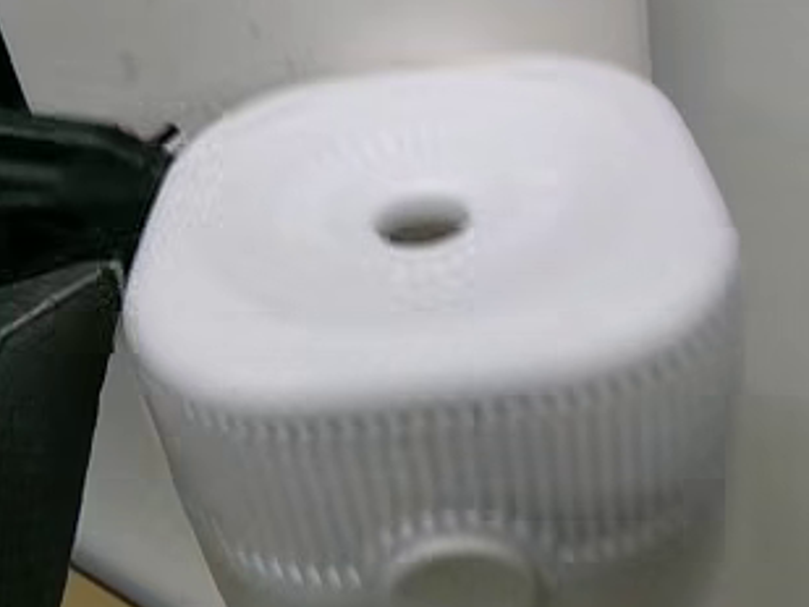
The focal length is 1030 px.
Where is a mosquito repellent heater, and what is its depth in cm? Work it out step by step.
Pixel: (428, 344)
Edge pixels: (161, 434), (726, 434)
Span in pixels = 726 − 161 = 565 px
Real span ≈ 4.8 cm
Distance from the camera = focal length × real span / span in pixels = 1030 × 4.8 / 565 = 8.8 cm
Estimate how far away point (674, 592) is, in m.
0.091
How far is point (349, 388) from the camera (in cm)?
7.9
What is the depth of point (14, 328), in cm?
7.8
